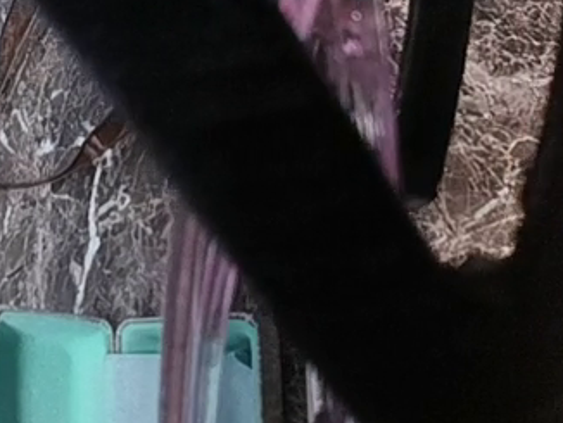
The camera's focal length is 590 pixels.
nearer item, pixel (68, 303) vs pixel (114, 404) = Pixel (114, 404).
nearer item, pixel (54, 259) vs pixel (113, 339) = Pixel (113, 339).
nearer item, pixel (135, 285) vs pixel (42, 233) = Pixel (135, 285).
